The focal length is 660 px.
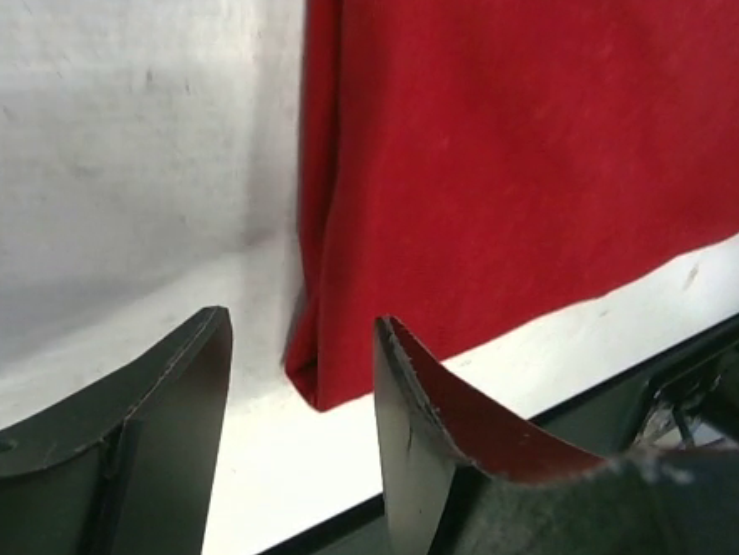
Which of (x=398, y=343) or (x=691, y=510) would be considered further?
(x=398, y=343)

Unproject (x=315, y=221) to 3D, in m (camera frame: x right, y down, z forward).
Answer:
(-0.015, -0.015, 0.176)

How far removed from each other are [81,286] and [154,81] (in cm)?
4.9

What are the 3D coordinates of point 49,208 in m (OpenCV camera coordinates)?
(-0.066, -0.014, 0.130)

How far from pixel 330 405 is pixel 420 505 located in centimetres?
12.4

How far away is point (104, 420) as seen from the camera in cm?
8.3

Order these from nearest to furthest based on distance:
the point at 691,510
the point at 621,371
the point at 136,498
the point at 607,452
the point at 691,510 < the point at 136,498 < the point at 621,371 < the point at 607,452

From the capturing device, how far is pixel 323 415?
0.229m

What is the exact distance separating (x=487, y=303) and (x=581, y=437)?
0.215 metres

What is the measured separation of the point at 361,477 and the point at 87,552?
21.2cm

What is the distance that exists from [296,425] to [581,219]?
12.5 cm

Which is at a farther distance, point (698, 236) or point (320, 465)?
point (698, 236)

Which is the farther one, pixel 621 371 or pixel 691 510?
pixel 621 371

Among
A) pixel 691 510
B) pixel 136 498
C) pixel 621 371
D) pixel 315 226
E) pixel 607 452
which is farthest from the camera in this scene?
pixel 607 452

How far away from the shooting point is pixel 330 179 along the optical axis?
17.1cm

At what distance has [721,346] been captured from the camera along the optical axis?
479 millimetres

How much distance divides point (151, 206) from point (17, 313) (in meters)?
0.037

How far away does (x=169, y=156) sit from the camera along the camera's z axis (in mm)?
142

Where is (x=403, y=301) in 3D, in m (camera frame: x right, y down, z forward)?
(0.010, 0.007, 0.200)

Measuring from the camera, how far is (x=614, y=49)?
8.27 inches

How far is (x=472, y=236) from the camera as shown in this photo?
0.676 feet

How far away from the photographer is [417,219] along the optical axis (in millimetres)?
186

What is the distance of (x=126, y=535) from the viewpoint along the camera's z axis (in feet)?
0.251
